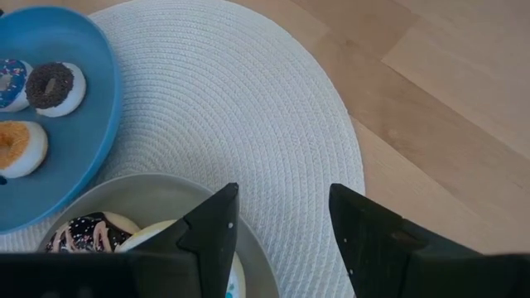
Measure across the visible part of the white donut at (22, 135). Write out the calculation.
Actual span ≈ 4.5 cm
Edges: (24, 122), (24, 175)
Apparent span = 175 - 122 = 53 px
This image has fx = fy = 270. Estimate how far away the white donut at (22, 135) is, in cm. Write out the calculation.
Depth = focal length · actual span / apparent span = 270 · 4.5 / 53 = 22.9 cm
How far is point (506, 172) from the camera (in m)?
0.167
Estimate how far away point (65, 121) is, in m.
0.238
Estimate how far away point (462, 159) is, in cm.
17.4
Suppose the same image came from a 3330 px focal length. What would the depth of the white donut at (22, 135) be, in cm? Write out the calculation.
Depth = focal length · actual span / apparent span = 3330 · 4.5 / 53 = 282.7 cm
